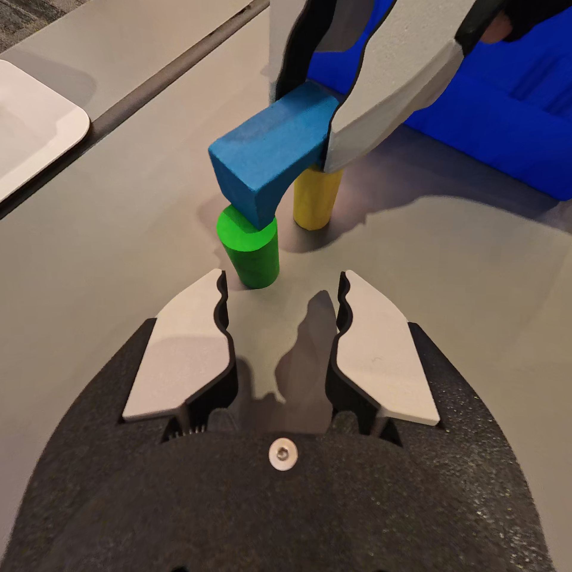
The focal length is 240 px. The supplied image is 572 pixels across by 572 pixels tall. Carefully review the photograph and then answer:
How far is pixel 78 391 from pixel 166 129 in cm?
22.3

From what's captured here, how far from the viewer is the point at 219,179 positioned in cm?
11.2

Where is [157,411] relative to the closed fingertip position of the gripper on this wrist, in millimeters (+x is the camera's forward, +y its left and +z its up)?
(-84, 32, -40)

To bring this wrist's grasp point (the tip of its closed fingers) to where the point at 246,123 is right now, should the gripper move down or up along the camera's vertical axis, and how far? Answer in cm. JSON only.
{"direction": "up", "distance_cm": 6.1}

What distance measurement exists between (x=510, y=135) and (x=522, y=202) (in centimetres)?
5.5

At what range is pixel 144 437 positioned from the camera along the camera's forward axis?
0.055 m

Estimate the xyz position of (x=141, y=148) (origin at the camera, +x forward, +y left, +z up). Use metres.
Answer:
(0.215, 0.129, 0.123)

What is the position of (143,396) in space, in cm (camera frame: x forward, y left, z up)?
(6.3, 3.7, -2.9)

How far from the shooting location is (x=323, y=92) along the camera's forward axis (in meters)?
0.106

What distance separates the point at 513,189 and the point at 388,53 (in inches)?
8.00

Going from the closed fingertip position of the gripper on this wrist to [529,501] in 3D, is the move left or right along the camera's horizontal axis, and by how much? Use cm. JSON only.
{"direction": "right", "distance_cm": 4.8}

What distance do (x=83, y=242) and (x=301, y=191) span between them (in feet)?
0.566

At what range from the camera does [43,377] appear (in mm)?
156

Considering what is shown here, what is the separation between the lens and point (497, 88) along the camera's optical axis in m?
0.162

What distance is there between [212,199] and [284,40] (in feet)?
0.403

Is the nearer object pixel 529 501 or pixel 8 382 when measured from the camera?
pixel 529 501

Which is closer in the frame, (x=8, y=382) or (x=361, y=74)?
(x=361, y=74)

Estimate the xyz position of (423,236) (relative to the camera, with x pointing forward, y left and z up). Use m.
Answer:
(0.188, -0.108, 0.038)

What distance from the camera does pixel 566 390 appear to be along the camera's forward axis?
154mm

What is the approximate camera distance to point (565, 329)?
0.166m

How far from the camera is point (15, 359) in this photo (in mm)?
159

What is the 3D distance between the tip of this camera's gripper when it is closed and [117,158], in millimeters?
193

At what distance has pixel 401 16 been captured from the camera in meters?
0.071

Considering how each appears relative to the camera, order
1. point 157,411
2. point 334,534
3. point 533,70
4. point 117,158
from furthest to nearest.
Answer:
point 117,158 → point 533,70 → point 157,411 → point 334,534

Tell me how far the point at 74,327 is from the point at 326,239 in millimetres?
190

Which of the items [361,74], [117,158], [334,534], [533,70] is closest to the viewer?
[334,534]
